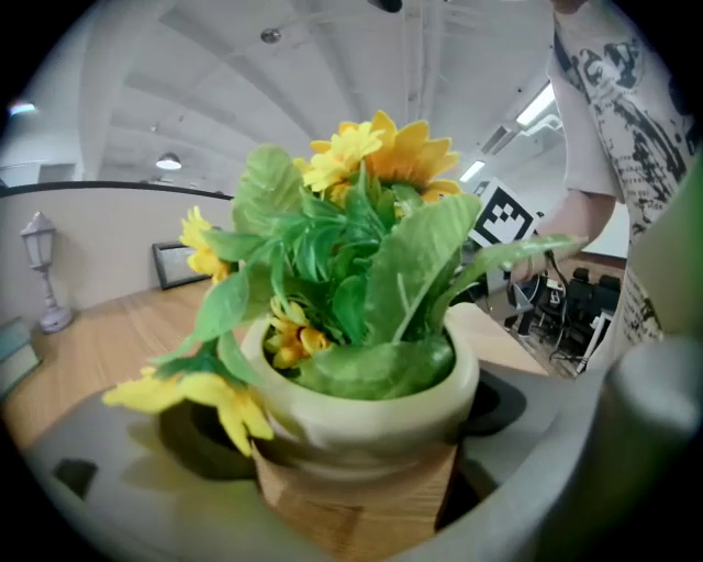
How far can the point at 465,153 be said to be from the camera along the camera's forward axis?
2920 millimetres

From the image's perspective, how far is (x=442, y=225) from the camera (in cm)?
7.3

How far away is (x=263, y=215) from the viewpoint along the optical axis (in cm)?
8.8

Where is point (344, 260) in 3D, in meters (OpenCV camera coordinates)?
(-0.004, -0.010, 0.090)

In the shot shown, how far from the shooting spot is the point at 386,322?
0.274 feet

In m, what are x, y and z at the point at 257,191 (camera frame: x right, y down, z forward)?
(-0.058, -0.054, 0.087)

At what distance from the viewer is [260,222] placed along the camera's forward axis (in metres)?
0.088

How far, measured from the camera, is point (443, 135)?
2.698 m

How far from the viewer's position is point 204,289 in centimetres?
32.3

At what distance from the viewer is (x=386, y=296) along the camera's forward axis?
3.21 inches

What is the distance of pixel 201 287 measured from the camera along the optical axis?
0.331 m
